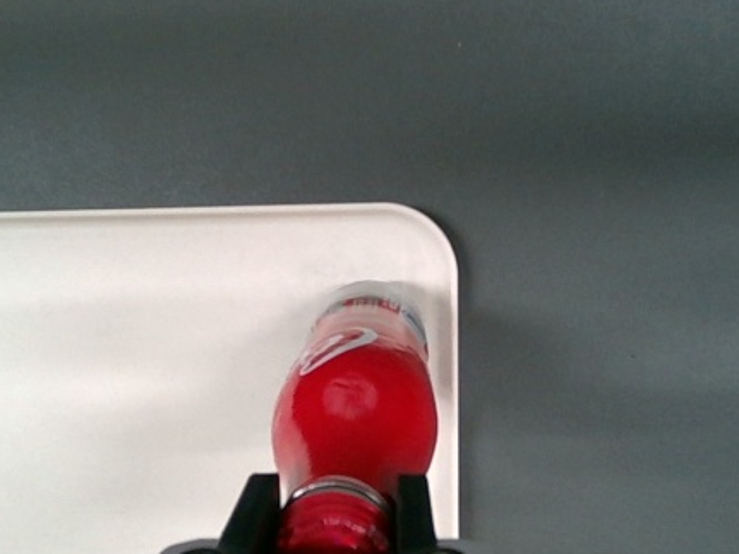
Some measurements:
<question>Taking depth into account, what's the distance between the tray seen at [19, 388] and point [201, 434]? Say it as you would aloud.</question>
<answer>four inches</answer>
<question>Determine whether point [587, 220] or the coke bottle seen at [350, 414] is closer to the camera.</question>
<answer>the coke bottle seen at [350, 414]</answer>
<question>Camera-to-point [304, 407] range? Say it as you would aloud.</question>
<answer>seven inches</answer>
<question>From this vantage point, how far off is the tray seen at [19, 388]? Say it as you would aloud.</question>
<answer>fourteen inches</answer>
<question>Please identify which of point [201, 434] and point [398, 513] is nearest the camera.</question>
<answer>point [398, 513]</answer>
<question>Camera-to-point [515, 378] range? Say it as you would aloud.</question>
<answer>thirteen inches</answer>
